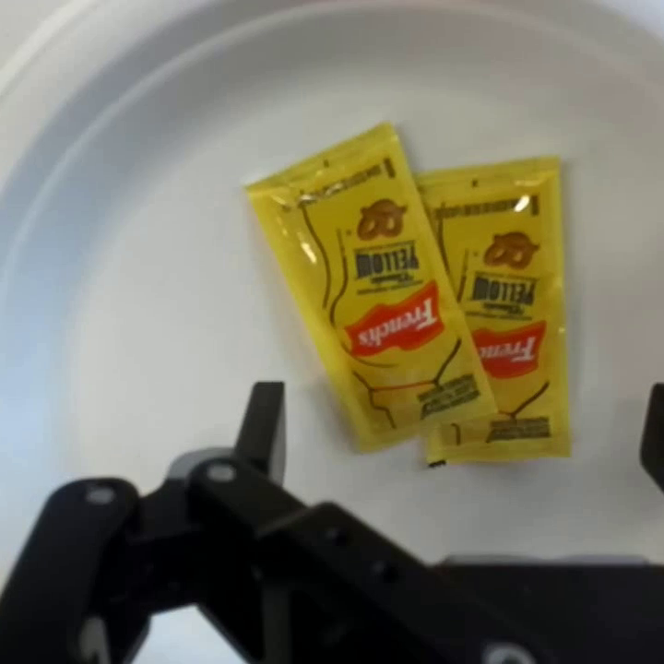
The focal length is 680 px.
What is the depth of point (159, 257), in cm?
16.4
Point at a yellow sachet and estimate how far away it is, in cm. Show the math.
Location: (337, 206)
Edges: (318, 154), (432, 424)
Span in the image = sqrt((432 - 318)^2 + (424 - 154)^2) = 293 px
Physical span ≈ 7.4 cm
Depth = focal length * physical span / span in the image = 680 * 7.4 / 293 = 17.2 cm
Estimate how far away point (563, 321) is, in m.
0.169
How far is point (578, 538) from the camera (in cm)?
19.2
